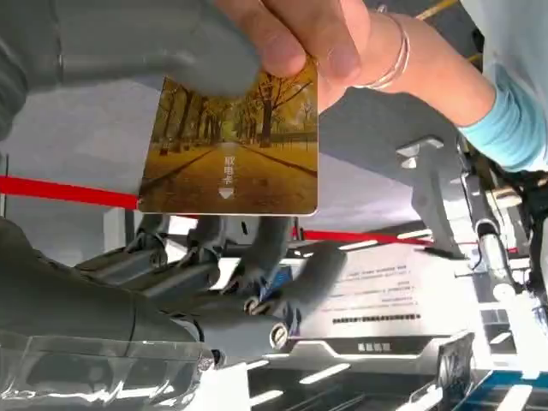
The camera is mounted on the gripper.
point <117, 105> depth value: 208 centimeters.
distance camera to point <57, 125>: 219 centimeters.
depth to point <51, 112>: 206 centimeters.
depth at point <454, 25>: 182 centimeters.
